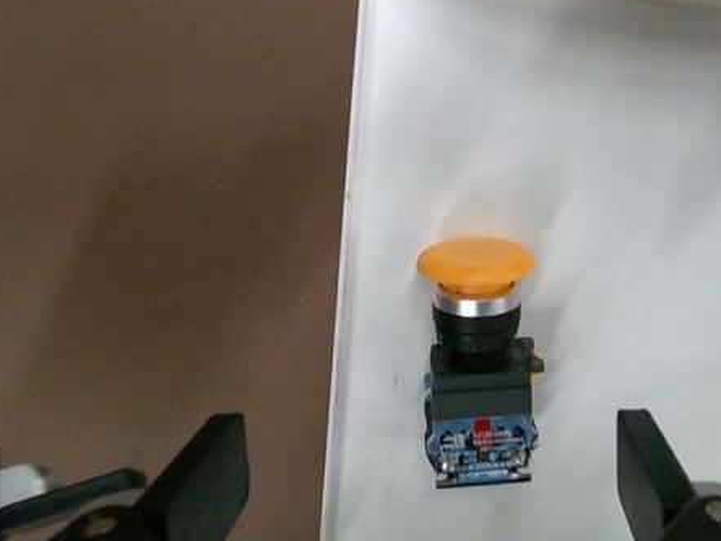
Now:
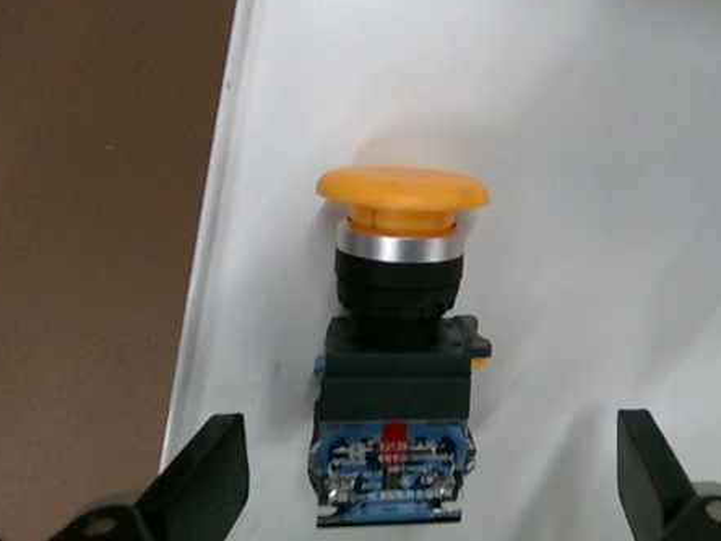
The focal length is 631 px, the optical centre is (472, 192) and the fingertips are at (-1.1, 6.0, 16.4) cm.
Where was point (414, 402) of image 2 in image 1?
[493, 406]
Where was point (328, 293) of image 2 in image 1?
[429, 329]
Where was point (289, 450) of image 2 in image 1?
[409, 437]
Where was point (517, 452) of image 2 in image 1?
[569, 428]
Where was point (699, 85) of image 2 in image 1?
[691, 154]
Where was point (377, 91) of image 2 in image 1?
[451, 185]
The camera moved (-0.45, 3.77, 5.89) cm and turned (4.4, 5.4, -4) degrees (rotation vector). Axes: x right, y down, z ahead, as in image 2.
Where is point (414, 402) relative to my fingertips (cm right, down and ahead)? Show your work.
Same point in image 1: (493, 406)
Lens distortion: small
Corrected for the turn = (493, 406) rotated by (-4.4, -5.4, 4) degrees = (416, 461)
Disparity in y = 461 − 402 = 59 px
Pixels from centre = 461 − 192 = 269 px
Depth = (focal length × move down − pixels from centre × move ahead) / disparity = (631 × 3.77 − 269 × 5.89) / 59 = (2378.87 − 1584.41) / 59 = 794.46 / 59 = 13.5 cm
Right of the camera = (x − centre x) × depth / focal length = (414 − 472) × 13.5 / 631 = -1.2 cm
Down from the camera = (y − centre y) × depth / focal length = (402 − 192) × 13.5 / 631 = 4.5 cm
Offset = (right, down, depth) − fingertips = (-1.2, 4.5, 13.5) − (-1.1, 6.0, 16.4) = (-0.1, -1.5, -2.9) cm
Would the fingertips close on that exact spot? maybe
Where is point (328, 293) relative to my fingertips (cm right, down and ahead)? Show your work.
Same point in image 1: (429, 329)
Lens distortion: small
Corrected for the turn = (429, 329) rotated by (-4.4, -5.4, 4) degrees = (356, 377)
Disparity in y = 377 − 293 = 84 px
Pixels from centre = 377 − 192 = 185 px
Depth = (focal length × move down − pixels from centre × move ahead) / disparity = (631 × 3.77 − 185 × 5.89) / 84 = (2378.87 − 1089.65) / 84 = 1289.22 / 84 = 15.3 cm
Right of the camera = (x − centre x) × depth / focal length = (328 − 472) × 15.3 / 631 = -3.5 cm
Down from the camera = (y − centre y) × depth / focal length = (293 − 192) × 15.3 / 631 = 2.4 cm
Offset = (right, down, depth) − fingertips = (-3.5, 2.4, 15.3) − (-1.1, 6.0, 16.4) = (-2.4, -3.6, -1.1) cm
Would the fingertips close on that exact spot? no
